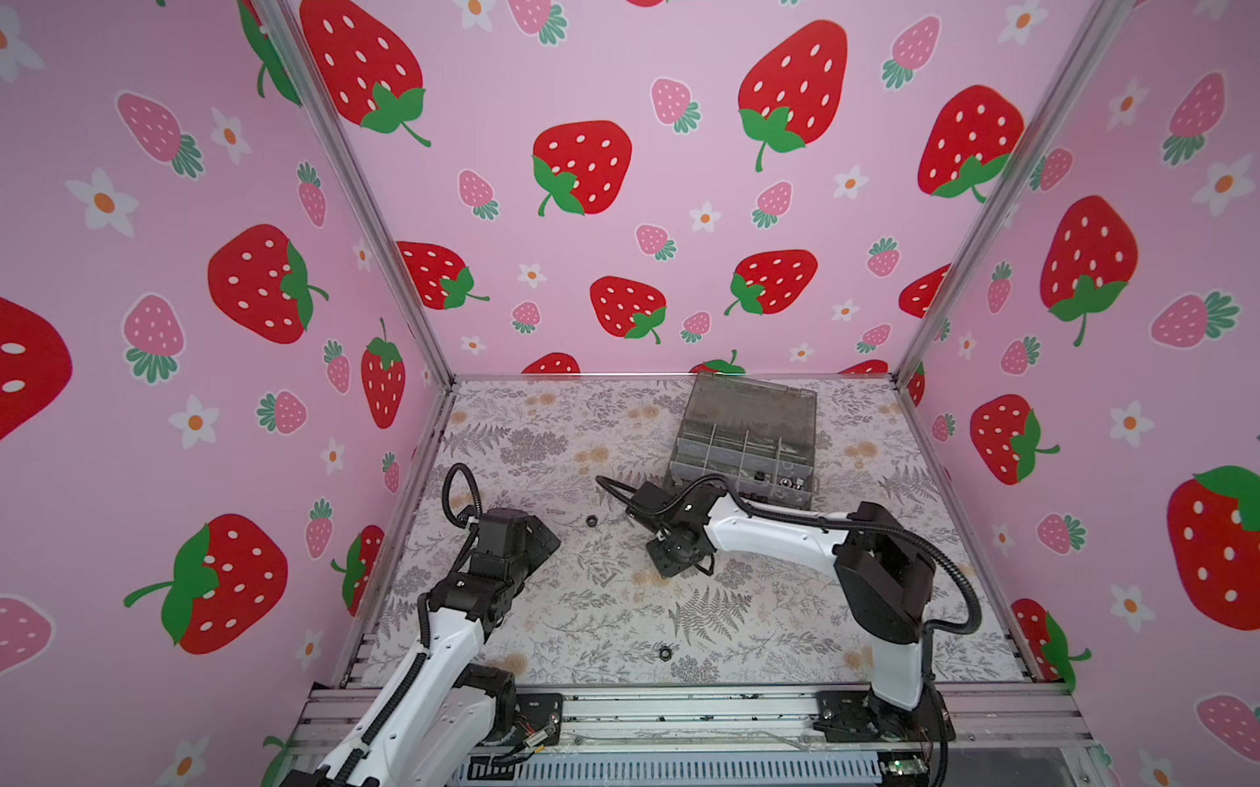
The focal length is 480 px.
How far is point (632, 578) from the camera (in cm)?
90.5
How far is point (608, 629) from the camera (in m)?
0.846
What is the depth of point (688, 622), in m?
0.852
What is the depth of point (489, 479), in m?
1.048
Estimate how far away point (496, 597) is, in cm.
58.5
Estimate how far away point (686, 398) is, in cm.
117.9
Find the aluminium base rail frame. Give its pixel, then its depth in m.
(597, 721), 0.766 m
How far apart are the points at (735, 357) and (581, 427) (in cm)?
43.2
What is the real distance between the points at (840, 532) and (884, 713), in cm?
33.5
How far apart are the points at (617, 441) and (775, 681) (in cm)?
58.1
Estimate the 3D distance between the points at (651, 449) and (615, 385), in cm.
22.6
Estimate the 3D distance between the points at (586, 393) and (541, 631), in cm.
57.3
